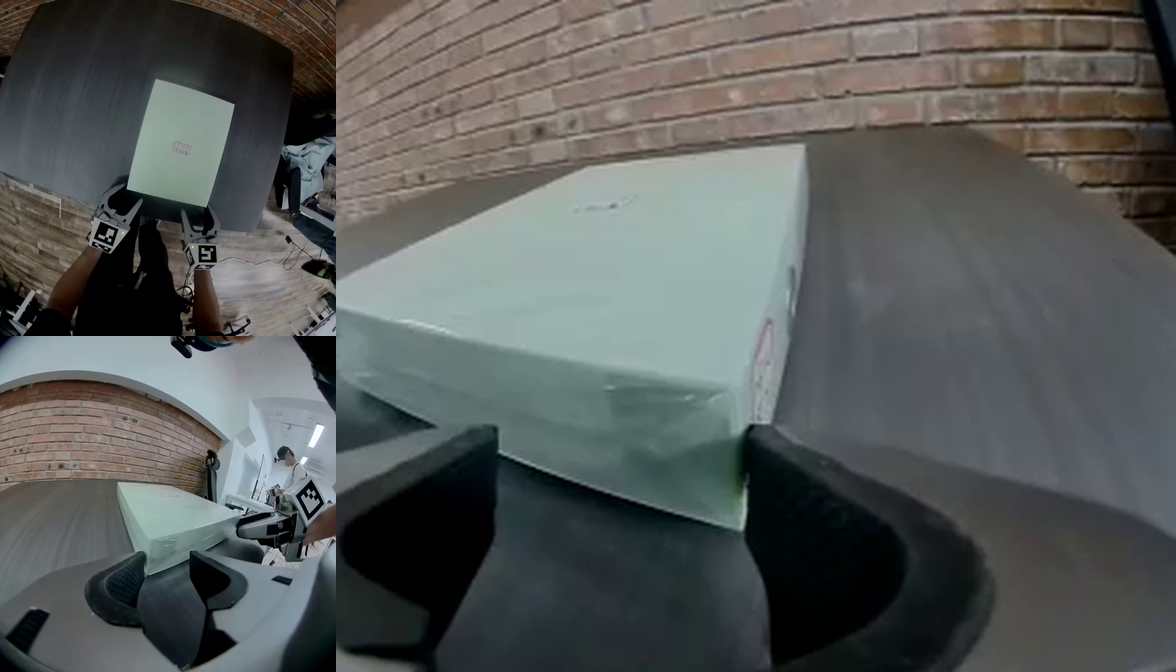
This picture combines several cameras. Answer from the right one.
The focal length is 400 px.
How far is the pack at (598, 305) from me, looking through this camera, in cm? 11.3 cm
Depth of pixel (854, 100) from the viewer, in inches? 25.5 in
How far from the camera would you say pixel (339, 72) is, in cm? 64.6 cm
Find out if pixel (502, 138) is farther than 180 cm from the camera no
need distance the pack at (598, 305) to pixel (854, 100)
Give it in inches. 27.6 in
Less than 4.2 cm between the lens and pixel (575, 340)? no
